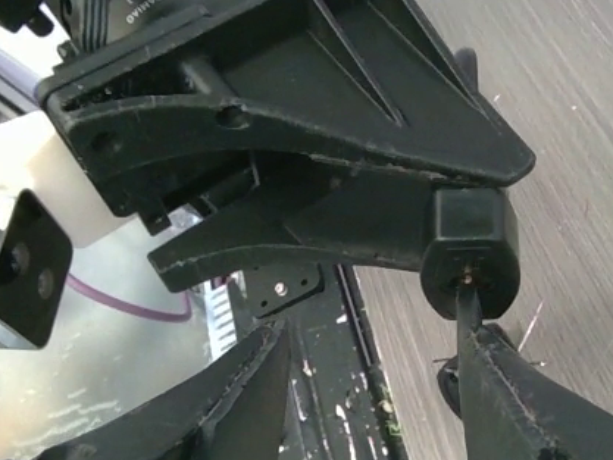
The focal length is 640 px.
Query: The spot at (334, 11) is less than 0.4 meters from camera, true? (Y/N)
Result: Y
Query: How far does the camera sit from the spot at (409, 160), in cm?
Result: 16.9
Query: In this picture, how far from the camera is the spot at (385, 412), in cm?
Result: 45.3
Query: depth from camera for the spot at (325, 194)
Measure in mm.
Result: 234
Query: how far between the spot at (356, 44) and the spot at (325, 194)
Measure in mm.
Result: 63
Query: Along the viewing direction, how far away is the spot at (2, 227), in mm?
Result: 194
